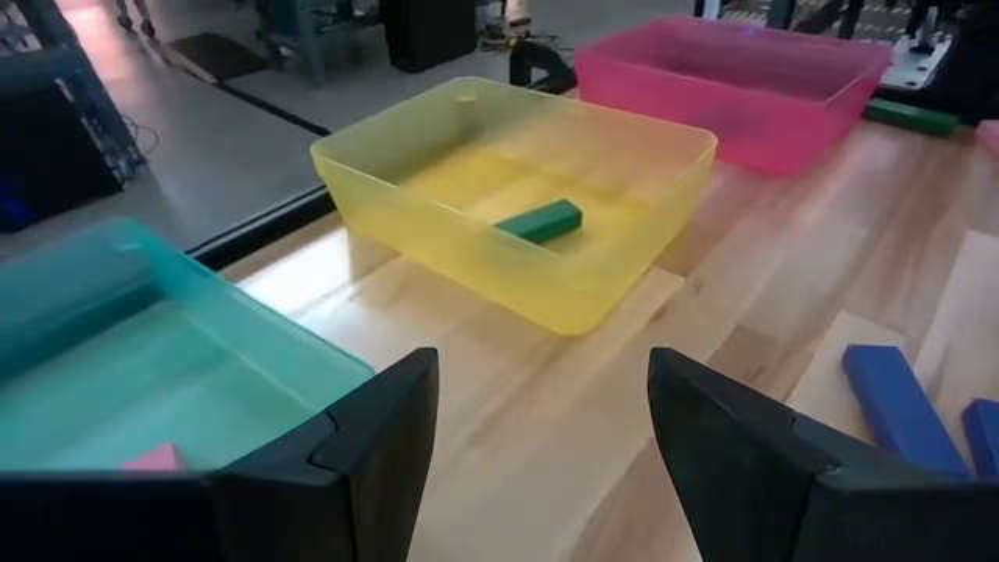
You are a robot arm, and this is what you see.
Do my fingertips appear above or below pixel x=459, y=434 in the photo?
above
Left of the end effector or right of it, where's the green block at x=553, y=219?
right
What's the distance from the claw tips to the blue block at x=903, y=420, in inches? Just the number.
8.7
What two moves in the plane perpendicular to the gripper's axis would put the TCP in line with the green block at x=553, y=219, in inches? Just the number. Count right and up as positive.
1.0, -1.1
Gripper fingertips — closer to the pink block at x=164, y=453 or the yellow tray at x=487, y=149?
pink block
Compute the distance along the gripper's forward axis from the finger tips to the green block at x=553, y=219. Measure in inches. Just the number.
10.9
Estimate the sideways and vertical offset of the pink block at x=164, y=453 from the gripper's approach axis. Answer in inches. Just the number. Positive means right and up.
-6.9, -4.1
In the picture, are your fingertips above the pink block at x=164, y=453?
yes
